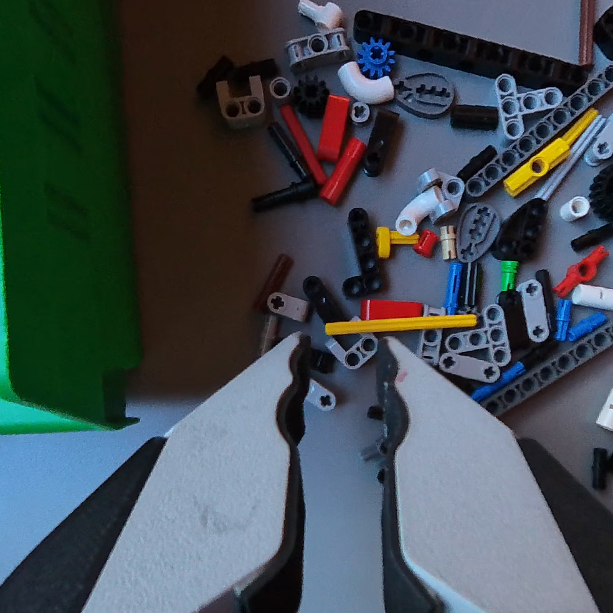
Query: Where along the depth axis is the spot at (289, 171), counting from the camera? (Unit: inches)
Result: 8.0
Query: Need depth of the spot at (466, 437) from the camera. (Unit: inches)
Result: 3.6
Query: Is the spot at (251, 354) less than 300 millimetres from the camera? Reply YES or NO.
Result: YES.
